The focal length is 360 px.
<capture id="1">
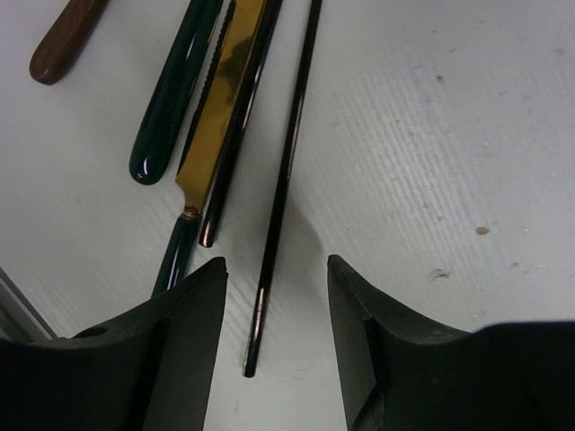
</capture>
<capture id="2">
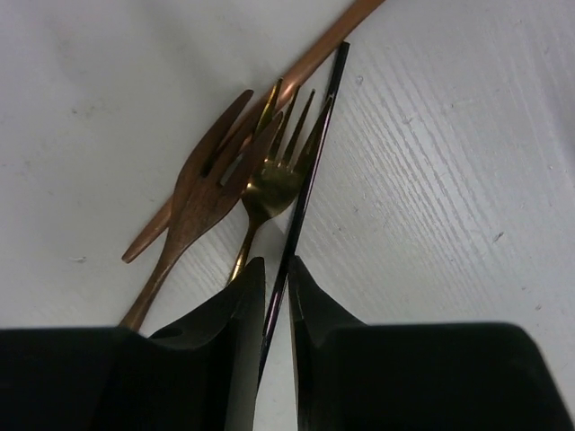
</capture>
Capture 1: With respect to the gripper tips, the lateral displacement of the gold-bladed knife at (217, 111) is 24 millimetres left.
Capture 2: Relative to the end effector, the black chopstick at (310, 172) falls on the right.
